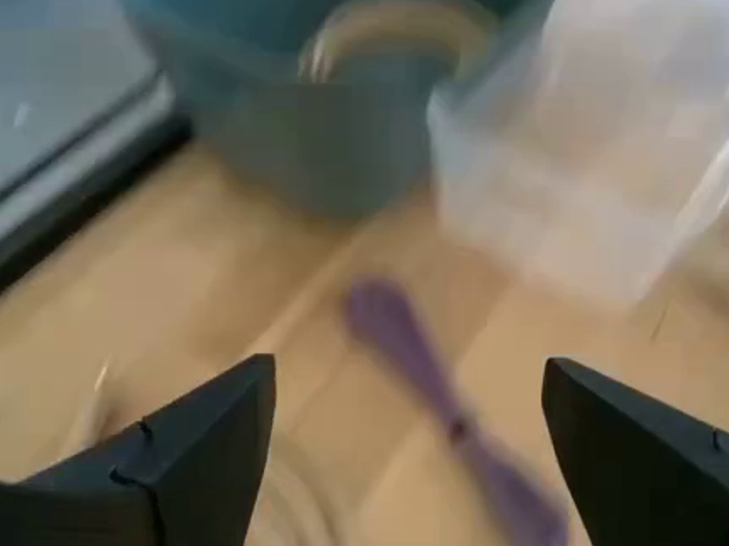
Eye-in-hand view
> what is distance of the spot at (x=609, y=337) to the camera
0.278 m from the camera.
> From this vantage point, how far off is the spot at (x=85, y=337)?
It's roughly 0.290 m from the lens.
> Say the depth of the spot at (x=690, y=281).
It's about 0.296 m away.
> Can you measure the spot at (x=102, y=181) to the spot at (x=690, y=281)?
Roughly 0.356 m.
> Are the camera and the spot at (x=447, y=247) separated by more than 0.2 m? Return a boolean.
true
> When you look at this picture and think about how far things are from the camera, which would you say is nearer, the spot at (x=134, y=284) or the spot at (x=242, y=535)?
the spot at (x=242, y=535)
